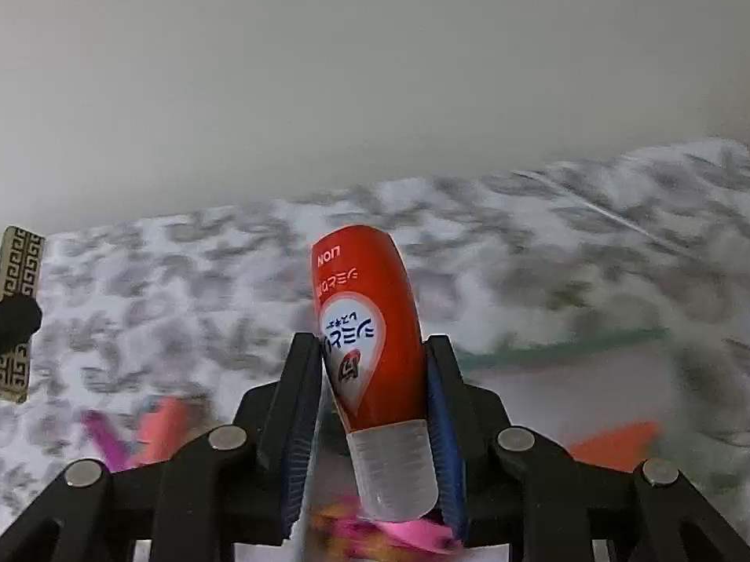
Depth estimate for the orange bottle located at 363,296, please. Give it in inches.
4.5 in
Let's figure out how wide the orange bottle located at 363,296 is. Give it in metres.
0.023 m
